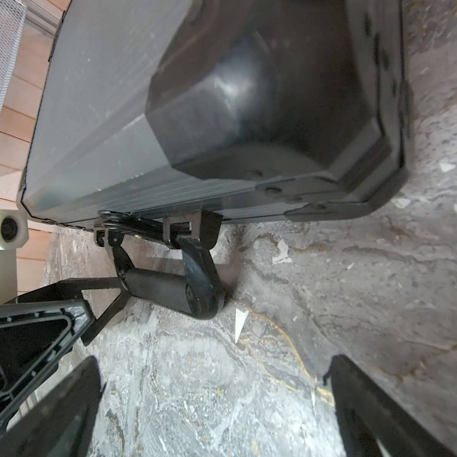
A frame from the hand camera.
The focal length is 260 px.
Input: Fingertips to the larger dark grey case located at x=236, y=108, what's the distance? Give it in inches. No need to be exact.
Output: about 3 in
